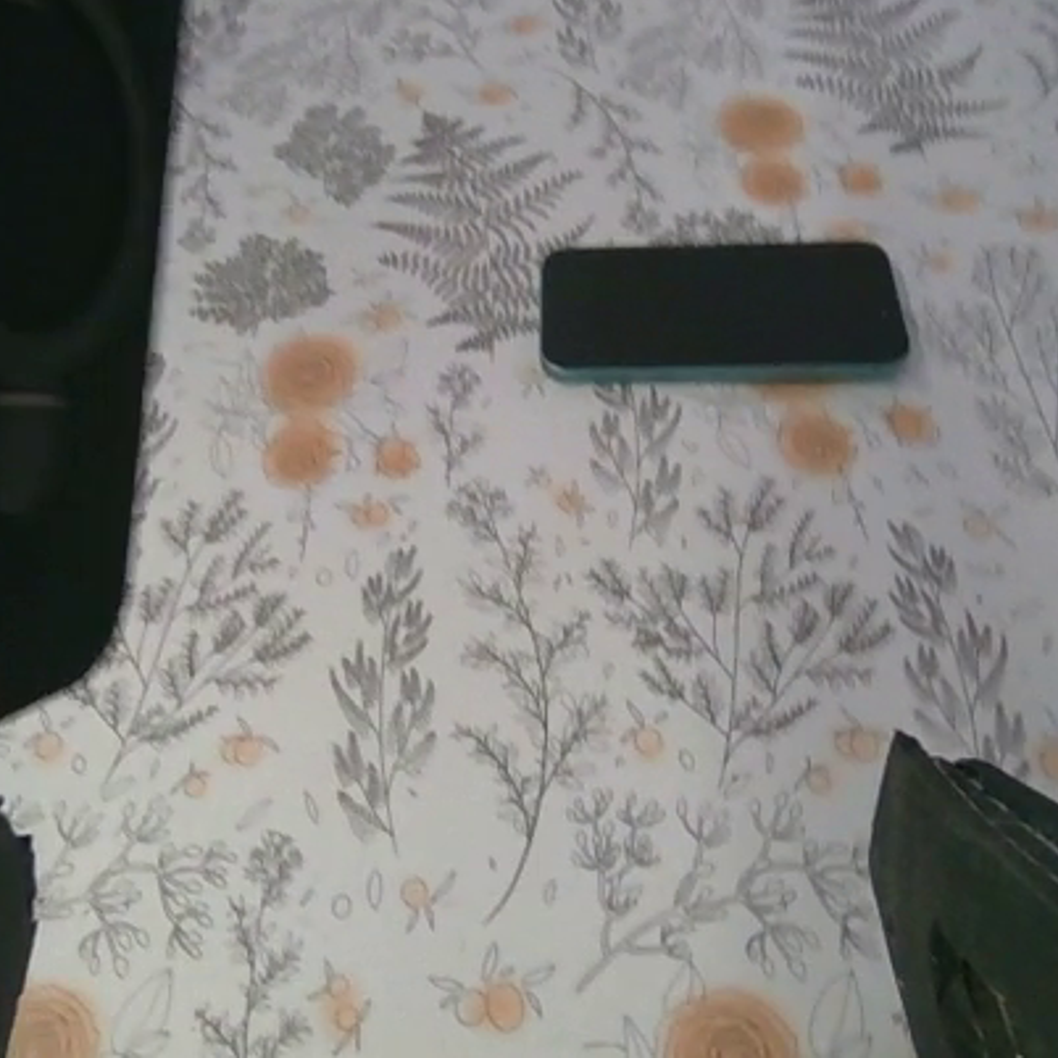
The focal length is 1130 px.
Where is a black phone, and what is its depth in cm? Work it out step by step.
Pixel: (659, 314)
Edge pixels: (543, 311), (904, 311)
Size in pixels = 904 - 543 = 361 px
Real size ~ 14.6 cm
Depth = focal length * real size / size in pixels = 1130 * 14.6 / 361 = 45.7 cm
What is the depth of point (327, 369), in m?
0.473
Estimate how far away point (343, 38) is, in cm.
60.4
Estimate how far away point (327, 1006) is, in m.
0.333
